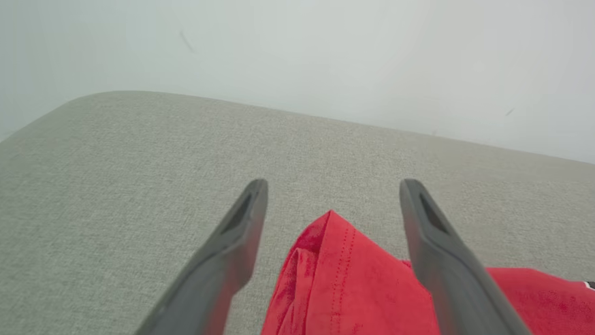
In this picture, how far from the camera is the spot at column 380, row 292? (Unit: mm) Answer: 179 mm
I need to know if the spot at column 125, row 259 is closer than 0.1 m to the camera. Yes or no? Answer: no
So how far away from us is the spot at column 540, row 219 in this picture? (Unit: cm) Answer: 28.3 cm
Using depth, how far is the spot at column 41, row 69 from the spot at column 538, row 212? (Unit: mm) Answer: 773 mm
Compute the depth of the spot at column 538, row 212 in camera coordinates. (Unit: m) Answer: 0.291 m
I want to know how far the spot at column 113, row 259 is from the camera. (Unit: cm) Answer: 21.9 cm
